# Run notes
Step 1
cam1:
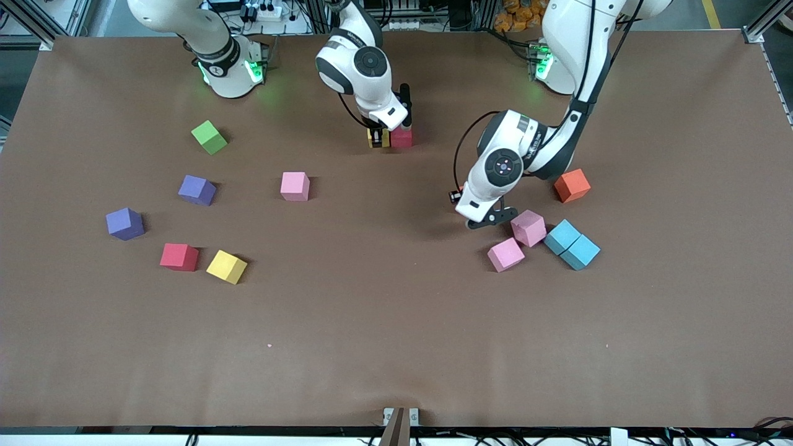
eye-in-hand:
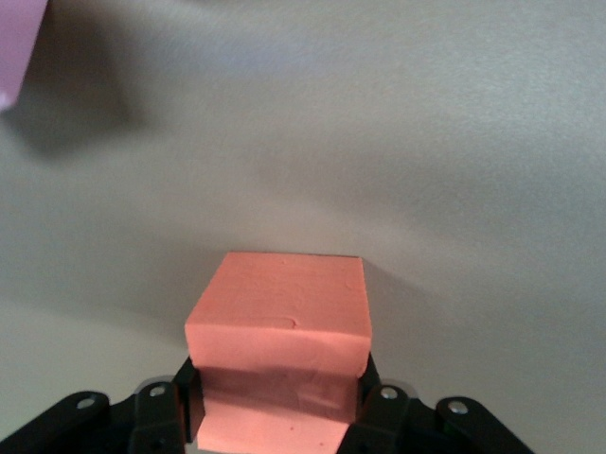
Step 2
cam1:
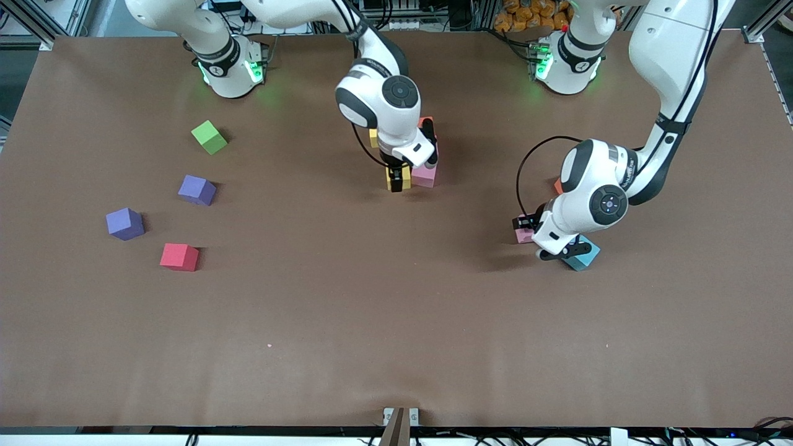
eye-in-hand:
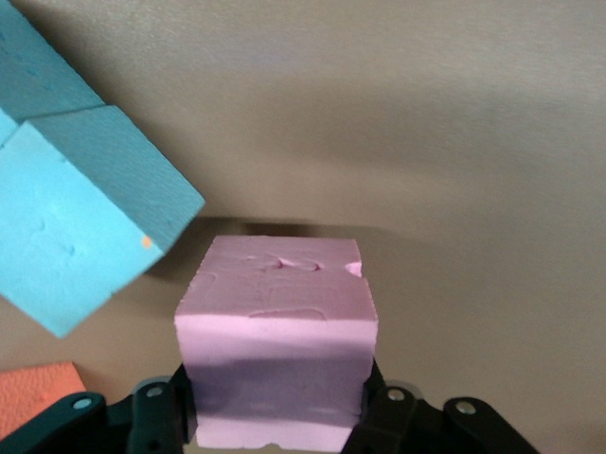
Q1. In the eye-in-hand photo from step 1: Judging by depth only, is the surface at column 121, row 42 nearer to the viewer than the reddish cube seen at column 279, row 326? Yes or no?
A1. no

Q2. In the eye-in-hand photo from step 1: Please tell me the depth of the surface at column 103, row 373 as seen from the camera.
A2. 0.21 m

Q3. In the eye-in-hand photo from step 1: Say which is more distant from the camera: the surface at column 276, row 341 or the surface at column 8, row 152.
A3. the surface at column 8, row 152

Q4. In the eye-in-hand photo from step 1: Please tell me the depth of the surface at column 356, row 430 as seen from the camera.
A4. 0.09 m

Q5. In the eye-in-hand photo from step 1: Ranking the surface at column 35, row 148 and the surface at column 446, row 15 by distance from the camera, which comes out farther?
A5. the surface at column 35, row 148

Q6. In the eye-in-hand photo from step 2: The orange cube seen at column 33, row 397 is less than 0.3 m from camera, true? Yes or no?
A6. yes

